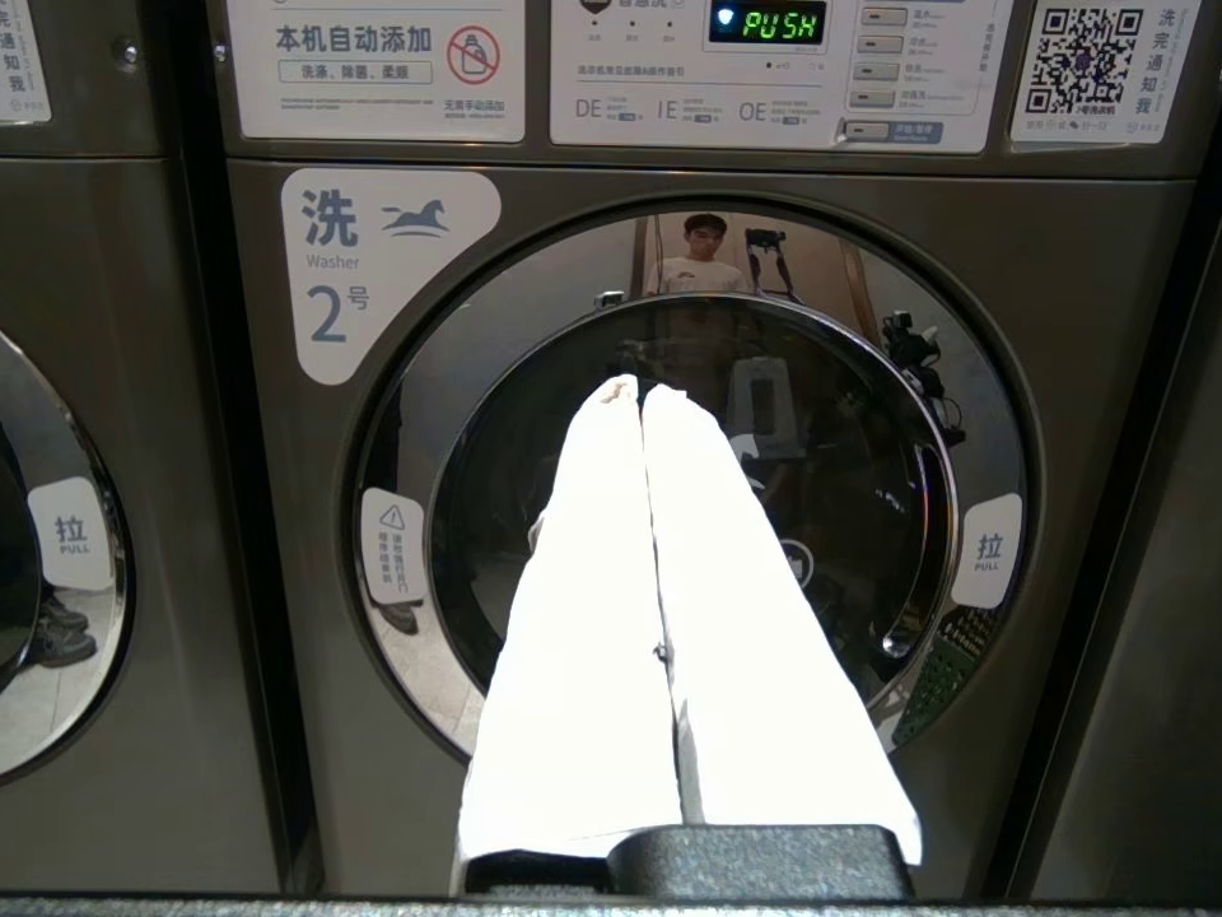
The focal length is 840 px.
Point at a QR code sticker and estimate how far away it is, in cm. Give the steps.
Location: (1097, 59)
Endpoints: (1035, 53), (1130, 68)
Span in pixels = sqrt((1130 - 1035)^2 + (68 - 53)^2) = 96 px
Actual span: about 6.3 cm
Distance = focal length * actual span / span in pixels = 840 * 6.3 / 96 = 55.1 cm
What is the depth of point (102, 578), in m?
0.694
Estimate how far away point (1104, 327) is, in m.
0.598
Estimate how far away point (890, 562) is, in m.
0.674
